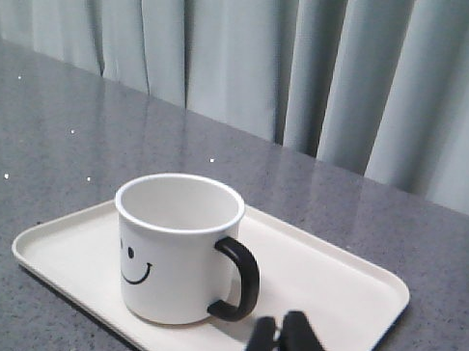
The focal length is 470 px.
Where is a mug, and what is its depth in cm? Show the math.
Location: (179, 219)
Endpoints: (182, 174), (193, 321)
Size in pixels = sqrt((193 - 182)^2 + (321 - 174)^2) = 147 px
Actual size: about 11.8 cm
Depth = focal length * actual size / size in pixels = 470 * 11.8 / 147 = 37.7 cm
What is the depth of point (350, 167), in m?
0.732
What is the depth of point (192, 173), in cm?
61.2
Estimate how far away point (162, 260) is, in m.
0.322
